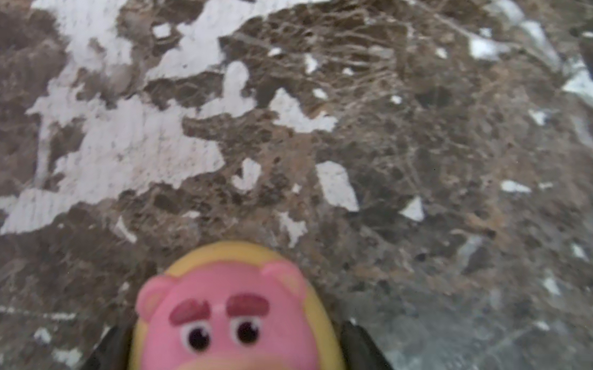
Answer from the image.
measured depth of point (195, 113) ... 103 mm.
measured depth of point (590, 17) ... 120 mm.
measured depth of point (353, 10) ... 110 mm.
